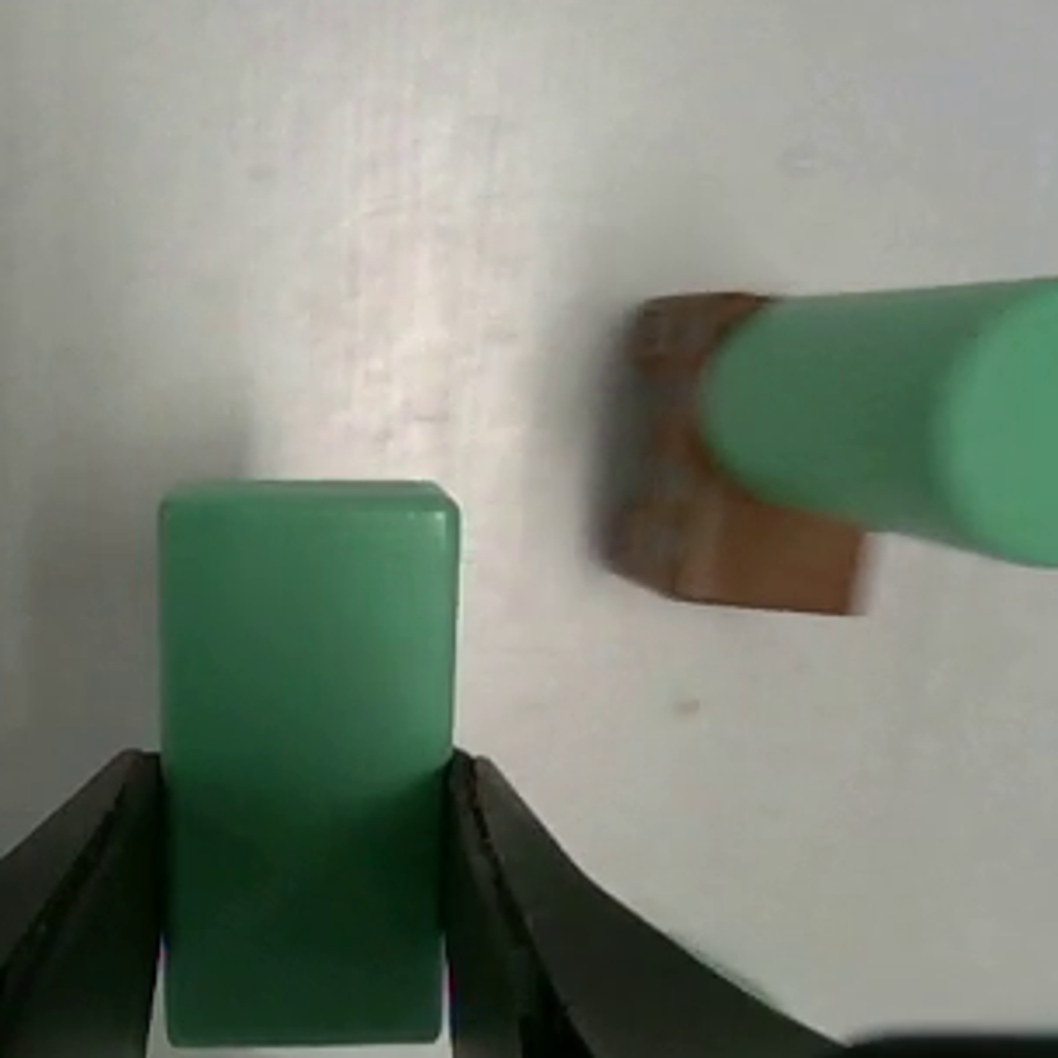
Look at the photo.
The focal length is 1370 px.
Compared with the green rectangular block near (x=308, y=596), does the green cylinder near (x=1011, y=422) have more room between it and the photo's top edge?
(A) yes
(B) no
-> B
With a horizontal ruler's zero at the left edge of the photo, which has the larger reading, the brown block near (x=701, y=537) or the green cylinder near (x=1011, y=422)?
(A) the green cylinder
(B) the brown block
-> A
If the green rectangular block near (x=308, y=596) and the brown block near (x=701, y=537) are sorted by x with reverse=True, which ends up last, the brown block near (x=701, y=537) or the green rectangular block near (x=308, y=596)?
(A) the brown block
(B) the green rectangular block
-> B
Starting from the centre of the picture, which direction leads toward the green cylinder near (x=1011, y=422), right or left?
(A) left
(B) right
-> B
